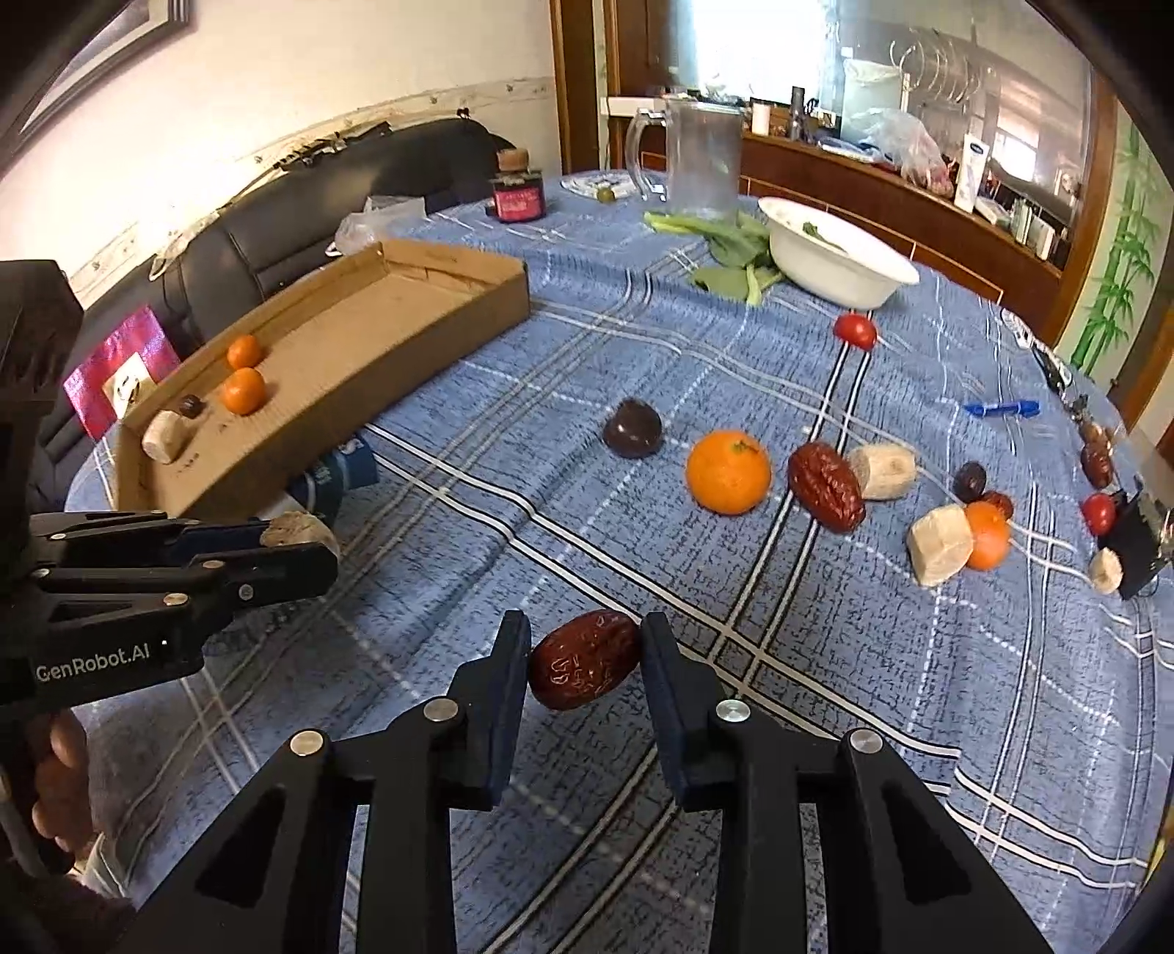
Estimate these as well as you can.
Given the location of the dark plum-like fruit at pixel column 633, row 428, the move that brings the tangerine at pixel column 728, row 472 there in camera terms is 1.4 in to the left, 0.8 in up and 1.1 in forward.
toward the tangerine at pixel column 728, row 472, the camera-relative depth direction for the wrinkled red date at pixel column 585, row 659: farther
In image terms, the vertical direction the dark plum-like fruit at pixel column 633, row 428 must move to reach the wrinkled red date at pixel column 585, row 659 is down.
